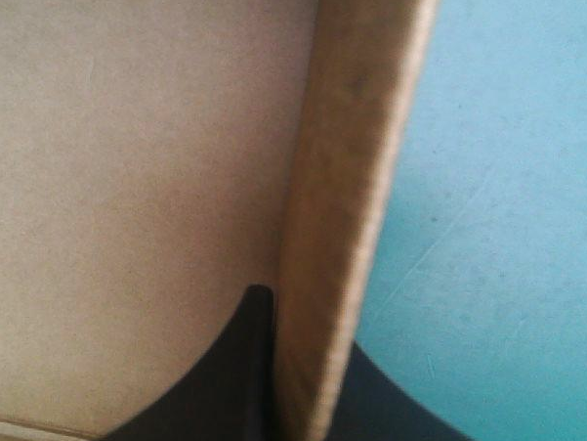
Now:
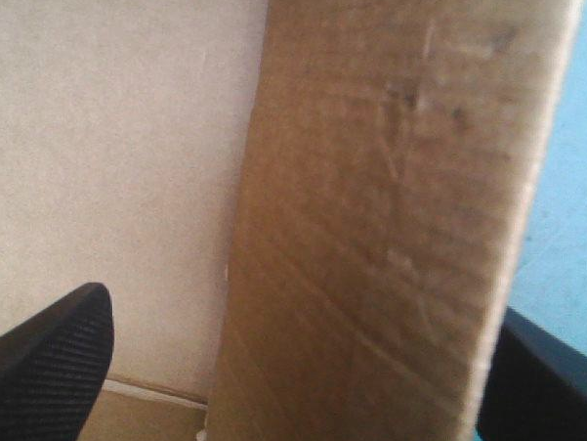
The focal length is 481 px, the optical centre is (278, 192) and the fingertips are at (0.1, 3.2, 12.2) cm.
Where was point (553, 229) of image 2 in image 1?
[457, 208]
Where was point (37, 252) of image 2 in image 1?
out of view
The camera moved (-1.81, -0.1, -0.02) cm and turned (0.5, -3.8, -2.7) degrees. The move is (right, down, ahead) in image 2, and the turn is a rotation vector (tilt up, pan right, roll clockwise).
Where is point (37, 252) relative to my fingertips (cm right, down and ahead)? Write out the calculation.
In image 1: out of view, so can't triangulate
Depth by eye ≈ 19.3 cm
Right of the camera ≈ -9.5 cm
Down from the camera ≈ 2.4 cm
From the fingertips = (right, down, depth) - fingertips = (-9.5, 2.4, 19.3) - (0.1, 3.2, 12.2) = (-9.6, -0.8, 7.1) cm
Is that point where the fingertips would close? no
